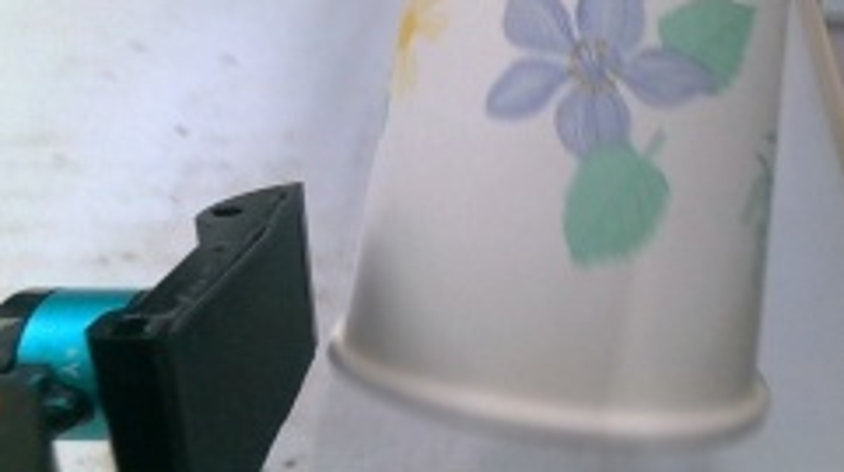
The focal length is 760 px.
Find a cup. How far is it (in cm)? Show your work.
Pixel: (558, 302)
Endpoints: (391, 103), (772, 127)
Apparent span = √((772 − 391)² + (127 − 103)²) = 382 px
Actual span ≈ 5.6 cm
Depth = focal length × actual span ÷ apparent span = 760 × 5.6 ÷ 382 = 11.1 cm
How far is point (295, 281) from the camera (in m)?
0.105
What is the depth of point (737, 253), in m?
0.108
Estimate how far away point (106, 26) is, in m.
0.261
